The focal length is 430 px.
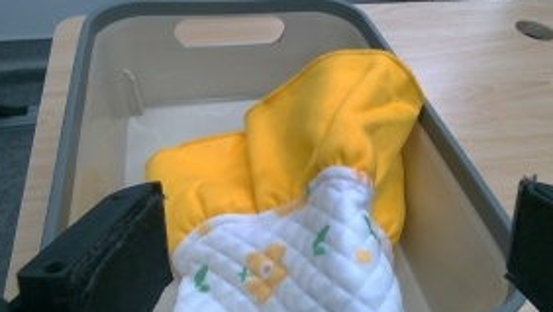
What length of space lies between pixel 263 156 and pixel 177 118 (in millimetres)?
128

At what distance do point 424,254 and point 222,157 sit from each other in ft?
0.45

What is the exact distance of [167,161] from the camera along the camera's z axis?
271 millimetres

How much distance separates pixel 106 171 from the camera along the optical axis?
0.850 ft

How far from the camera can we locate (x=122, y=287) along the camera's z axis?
0.08 meters

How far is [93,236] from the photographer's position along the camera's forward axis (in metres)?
0.07

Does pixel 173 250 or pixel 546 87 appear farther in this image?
pixel 546 87

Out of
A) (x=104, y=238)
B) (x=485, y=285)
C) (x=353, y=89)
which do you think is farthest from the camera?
(x=353, y=89)

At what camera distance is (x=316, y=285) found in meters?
0.18

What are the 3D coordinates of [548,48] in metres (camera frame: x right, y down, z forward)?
(0.318, -0.126, 0.489)

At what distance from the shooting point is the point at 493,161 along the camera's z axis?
34.4cm

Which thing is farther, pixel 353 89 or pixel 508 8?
pixel 508 8

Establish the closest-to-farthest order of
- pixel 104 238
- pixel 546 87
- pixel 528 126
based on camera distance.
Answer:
pixel 104 238
pixel 528 126
pixel 546 87

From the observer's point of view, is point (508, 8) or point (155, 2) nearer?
point (155, 2)

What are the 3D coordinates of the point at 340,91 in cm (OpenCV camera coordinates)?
(3.3, -3.3, 22.2)

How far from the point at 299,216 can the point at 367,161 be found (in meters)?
0.05

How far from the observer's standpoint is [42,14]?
1355mm

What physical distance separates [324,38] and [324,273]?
0.721 ft

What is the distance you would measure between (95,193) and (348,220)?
0.13 metres

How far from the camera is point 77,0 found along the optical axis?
4.424 ft

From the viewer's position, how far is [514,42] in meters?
0.49

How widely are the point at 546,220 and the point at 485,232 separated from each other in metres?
0.12

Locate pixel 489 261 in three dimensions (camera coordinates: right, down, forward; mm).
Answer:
(99, 49, 191)
